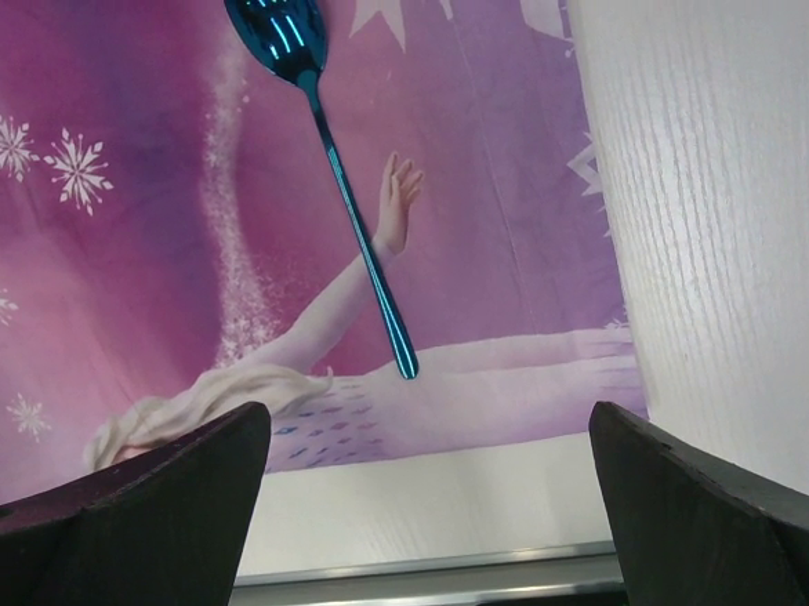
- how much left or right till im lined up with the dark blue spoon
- left 6.3 cm
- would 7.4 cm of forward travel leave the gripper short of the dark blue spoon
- yep
